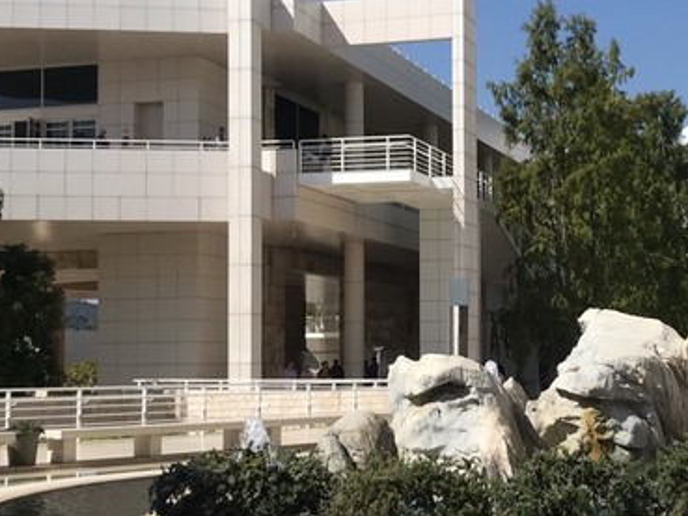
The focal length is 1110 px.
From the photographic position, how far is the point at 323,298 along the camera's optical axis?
4794 centimetres

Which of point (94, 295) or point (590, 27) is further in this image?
point (94, 295)

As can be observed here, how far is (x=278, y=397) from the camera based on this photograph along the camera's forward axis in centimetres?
3027

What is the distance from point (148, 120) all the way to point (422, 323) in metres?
11.6

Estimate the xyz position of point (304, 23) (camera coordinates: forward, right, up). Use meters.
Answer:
(36.20, -1.15, 7.40)

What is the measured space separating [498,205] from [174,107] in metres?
11.2

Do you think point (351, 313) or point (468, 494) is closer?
point (468, 494)

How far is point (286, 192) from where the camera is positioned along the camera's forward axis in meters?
35.3

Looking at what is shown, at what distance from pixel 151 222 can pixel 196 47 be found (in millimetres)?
6167

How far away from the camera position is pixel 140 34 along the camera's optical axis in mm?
36025

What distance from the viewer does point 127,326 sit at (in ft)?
128

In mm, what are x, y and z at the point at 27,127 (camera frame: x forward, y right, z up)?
(40440, -10647, 4408)

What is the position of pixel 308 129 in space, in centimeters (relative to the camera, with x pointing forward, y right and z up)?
(4309, -125, 484)

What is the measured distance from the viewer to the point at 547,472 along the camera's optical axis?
605cm

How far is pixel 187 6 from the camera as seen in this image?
35.9 metres

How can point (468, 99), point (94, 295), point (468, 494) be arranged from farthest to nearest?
1. point (94, 295)
2. point (468, 99)
3. point (468, 494)

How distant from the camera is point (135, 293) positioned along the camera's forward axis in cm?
3893

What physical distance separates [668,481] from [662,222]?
29.0 m

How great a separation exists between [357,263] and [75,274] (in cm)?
1512

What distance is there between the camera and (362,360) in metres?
38.0

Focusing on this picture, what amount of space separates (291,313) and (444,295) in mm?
9481

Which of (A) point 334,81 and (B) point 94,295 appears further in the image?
(B) point 94,295

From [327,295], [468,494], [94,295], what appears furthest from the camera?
[94,295]
